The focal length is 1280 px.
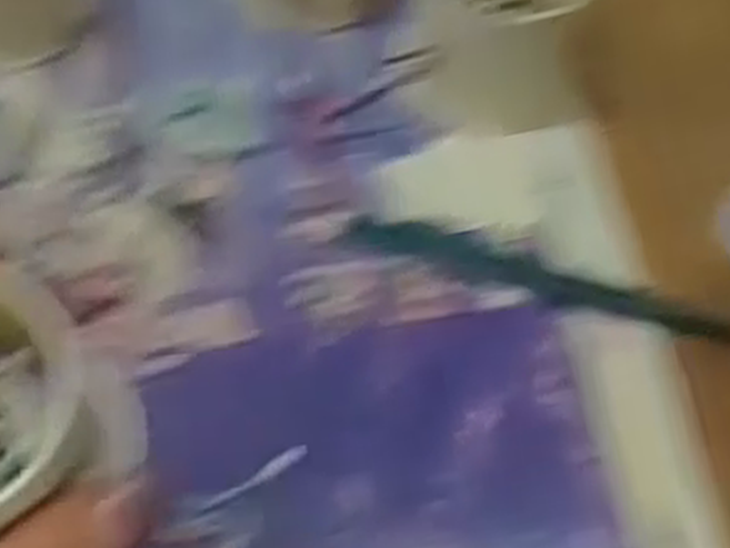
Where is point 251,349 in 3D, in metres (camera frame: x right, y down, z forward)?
(-0.032, 0.021, 0.358)

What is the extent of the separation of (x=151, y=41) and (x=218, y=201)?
6.3 centimetres

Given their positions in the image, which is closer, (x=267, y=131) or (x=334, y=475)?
(x=334, y=475)

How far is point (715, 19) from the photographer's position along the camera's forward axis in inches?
17.26

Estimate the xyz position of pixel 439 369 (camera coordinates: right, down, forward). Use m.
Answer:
(0.021, 0.027, 0.359)

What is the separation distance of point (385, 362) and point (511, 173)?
0.238ft

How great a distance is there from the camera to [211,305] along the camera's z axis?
0.364m

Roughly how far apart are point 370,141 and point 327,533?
124 millimetres

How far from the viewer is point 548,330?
1.187 ft

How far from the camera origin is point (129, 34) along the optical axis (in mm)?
407

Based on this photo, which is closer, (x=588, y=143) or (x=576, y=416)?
(x=576, y=416)

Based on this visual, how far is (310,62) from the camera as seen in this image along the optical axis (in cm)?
40.4

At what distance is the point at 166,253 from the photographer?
0.372 metres

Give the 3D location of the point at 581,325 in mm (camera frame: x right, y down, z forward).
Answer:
(61, 15, 362)

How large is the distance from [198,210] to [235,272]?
0.025 m

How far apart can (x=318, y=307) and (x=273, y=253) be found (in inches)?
0.87

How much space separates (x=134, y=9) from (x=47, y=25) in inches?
1.16

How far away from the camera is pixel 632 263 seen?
0.375 metres

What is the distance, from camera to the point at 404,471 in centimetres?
34.4

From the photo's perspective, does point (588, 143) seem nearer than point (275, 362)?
No

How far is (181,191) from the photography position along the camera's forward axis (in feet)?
1.257
